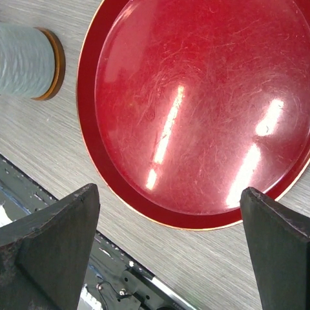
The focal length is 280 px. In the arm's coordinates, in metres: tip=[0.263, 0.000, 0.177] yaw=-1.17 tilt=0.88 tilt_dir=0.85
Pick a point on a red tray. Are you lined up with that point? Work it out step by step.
Red tray: pixel (207, 96)
Going straight down, the gripper lands at: (245, 161)
Gap right in the image: about -0.043 m
Gap up in the image: about 0.069 m
Image right, in the arm's axes = (cos(yaw), sin(yaw)) = (cos(-1.17), sin(-1.17)) = (0.390, -0.921)
Image up, in the arm's axes = (-sin(yaw), cos(yaw)) = (0.921, 0.390)
Move = gap right * image right + gap up * image up = -0.043 * (0.390, -0.921) + 0.069 * (0.921, 0.390) = (0.047, 0.067) m
New position = tip + move = (0.263, 0.000) + (0.047, 0.067) = (0.310, 0.067) m
Distance to move = sqrt(0.047^2 + 0.067^2) = 0.082 m
Lined up (within 0.02 m)? 0.082 >= 0.02, so no
